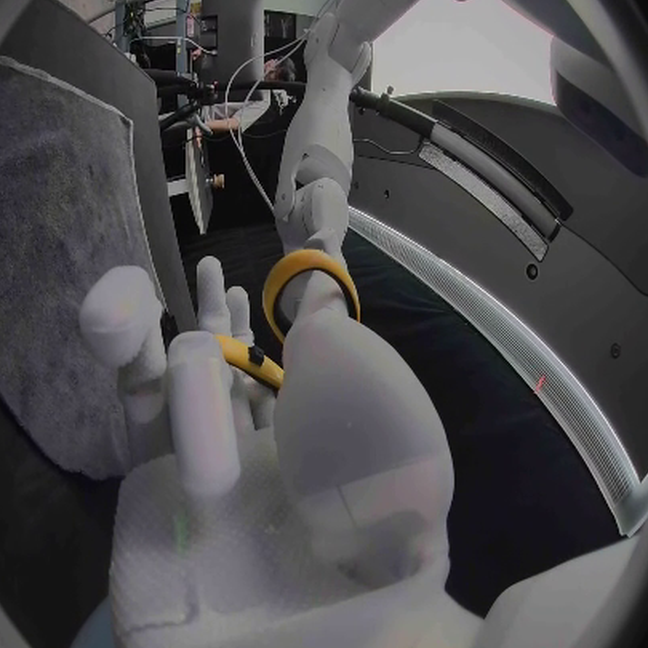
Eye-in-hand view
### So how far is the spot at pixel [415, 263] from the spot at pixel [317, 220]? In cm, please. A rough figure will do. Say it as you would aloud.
one hundred eighty-five centimetres

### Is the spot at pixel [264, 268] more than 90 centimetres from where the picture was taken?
yes

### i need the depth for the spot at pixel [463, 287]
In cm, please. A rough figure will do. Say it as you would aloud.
one hundred forty-five centimetres

